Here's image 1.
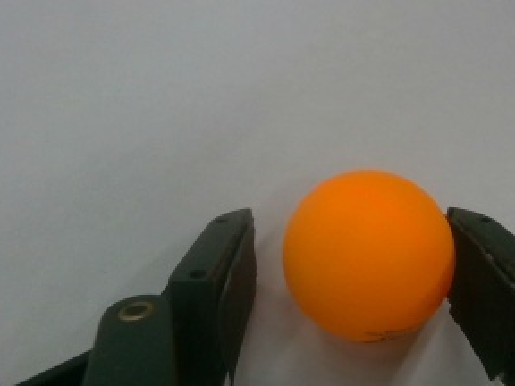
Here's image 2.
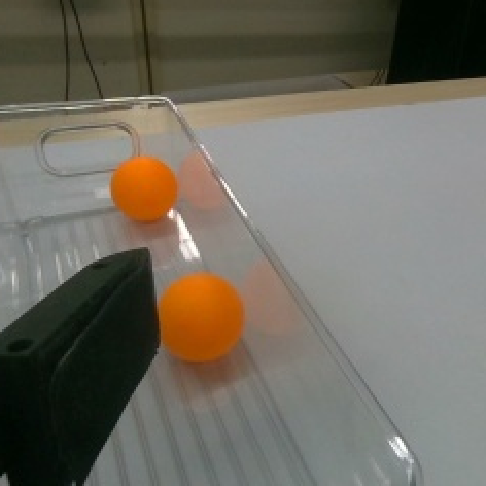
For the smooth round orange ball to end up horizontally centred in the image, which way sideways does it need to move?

right

